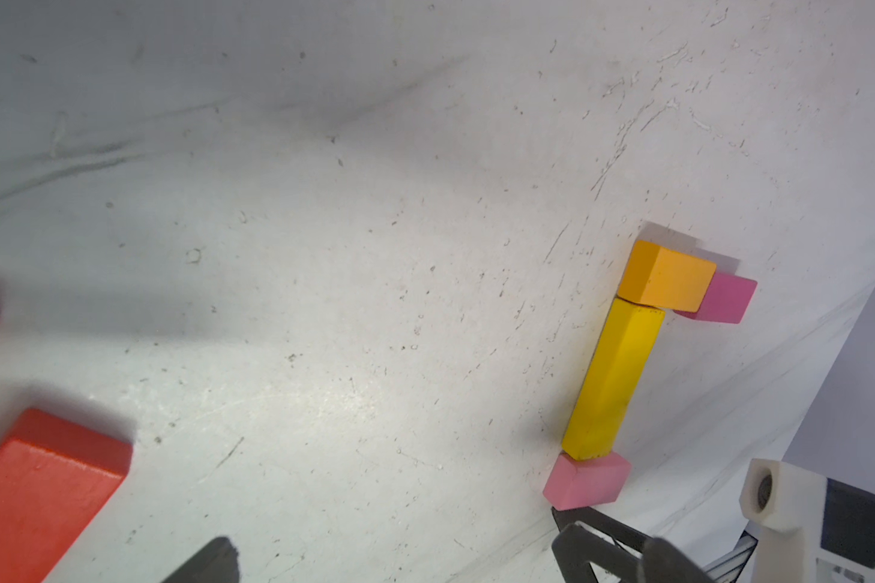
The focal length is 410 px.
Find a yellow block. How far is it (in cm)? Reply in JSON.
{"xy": [630, 330], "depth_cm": 21.6}
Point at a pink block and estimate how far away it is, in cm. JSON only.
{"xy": [586, 483], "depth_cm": 25.0}
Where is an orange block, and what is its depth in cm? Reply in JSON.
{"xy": [10, 498], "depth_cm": 10.5}
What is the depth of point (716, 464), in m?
0.40
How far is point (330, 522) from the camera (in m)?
0.18
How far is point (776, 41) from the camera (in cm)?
21.2
